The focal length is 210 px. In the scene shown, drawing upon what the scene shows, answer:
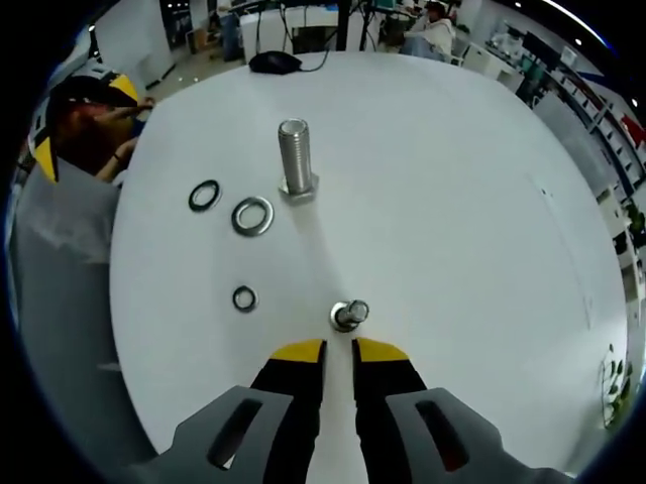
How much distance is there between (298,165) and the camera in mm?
136

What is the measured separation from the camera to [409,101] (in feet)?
0.826

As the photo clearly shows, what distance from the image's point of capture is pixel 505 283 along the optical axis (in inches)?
5.89

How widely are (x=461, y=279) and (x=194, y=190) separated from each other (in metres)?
0.254

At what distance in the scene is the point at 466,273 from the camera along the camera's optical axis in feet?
0.499

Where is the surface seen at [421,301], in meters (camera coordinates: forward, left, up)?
(0.142, -0.066, -0.041)

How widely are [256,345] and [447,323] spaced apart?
0.138 m

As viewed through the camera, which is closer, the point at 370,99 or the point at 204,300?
the point at 204,300

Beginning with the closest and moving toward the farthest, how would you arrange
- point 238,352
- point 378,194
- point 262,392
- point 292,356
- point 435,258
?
point 262,392 → point 292,356 → point 238,352 → point 435,258 → point 378,194

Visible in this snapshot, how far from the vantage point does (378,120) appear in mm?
222

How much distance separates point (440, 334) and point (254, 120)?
0.289m

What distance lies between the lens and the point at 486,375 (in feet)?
0.387

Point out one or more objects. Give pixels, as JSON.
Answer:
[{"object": "small bolt", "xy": [350, 316]}]

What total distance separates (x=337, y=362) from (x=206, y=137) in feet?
0.893

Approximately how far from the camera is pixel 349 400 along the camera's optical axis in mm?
114

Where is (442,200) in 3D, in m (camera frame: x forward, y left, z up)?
(0.179, -0.105, 0.043)

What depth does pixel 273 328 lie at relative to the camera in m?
0.132

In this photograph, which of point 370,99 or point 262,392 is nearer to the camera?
point 262,392
